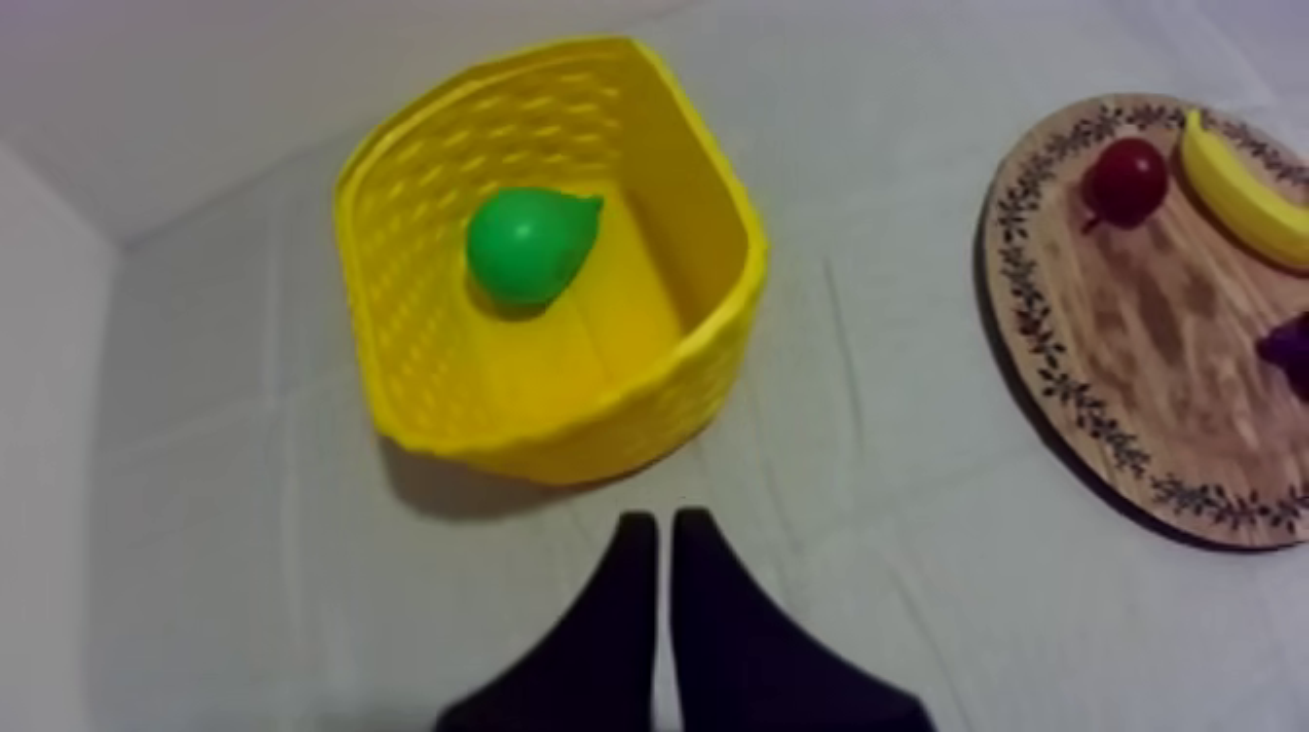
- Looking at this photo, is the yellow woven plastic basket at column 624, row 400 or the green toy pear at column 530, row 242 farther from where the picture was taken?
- The green toy pear, it's more distant.
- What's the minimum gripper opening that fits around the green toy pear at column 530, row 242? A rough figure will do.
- I'd estimate 7 centimeters.
